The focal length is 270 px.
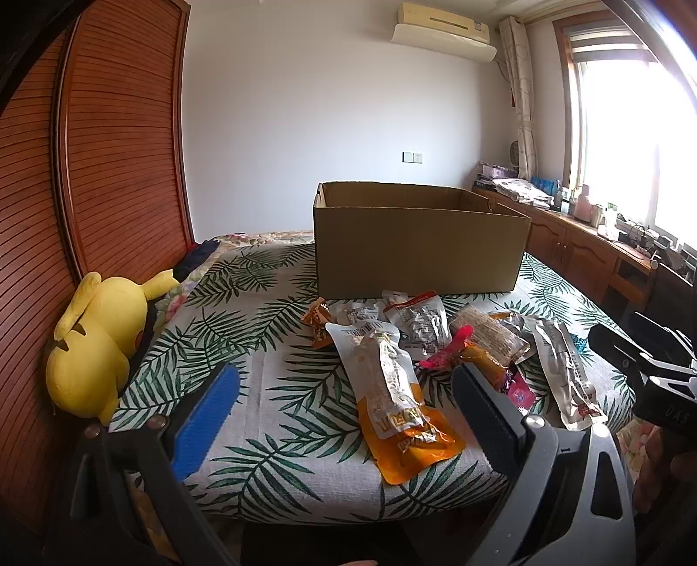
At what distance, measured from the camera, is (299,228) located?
217.7cm

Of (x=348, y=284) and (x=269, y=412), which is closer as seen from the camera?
(x=269, y=412)

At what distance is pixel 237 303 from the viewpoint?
337 mm

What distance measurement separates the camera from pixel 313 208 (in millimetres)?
285

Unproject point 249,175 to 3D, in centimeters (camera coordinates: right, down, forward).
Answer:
(-77.9, -90.9, 190.7)

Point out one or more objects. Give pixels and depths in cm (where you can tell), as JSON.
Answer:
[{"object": "leaf-print bedspread", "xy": [270, 392], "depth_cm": 21.3}, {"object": "wooden slatted wardrobe", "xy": [109, 152]}, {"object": "yellow plush toy", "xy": [96, 343]}, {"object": "orange-and-white pouch", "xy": [392, 396], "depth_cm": 18.3}, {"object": "open cardboard box", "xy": [417, 243], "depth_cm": 31.2}]

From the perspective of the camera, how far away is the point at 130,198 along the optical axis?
66.3 centimetres

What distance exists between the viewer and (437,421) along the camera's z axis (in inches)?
7.01

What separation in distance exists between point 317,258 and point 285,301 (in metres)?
0.075

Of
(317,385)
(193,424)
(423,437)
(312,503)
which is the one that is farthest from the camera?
(317,385)

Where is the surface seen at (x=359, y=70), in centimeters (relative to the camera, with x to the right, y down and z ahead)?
(9.5, -169.5, 155.8)

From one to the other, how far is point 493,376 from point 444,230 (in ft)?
0.606

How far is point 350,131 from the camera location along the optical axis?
5.950 ft

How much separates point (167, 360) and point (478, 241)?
0.399 metres

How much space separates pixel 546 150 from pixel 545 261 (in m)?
0.977

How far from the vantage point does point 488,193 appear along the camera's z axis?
183.2 cm

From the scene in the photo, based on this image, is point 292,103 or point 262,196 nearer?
point 292,103

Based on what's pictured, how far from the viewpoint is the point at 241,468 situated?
144 millimetres
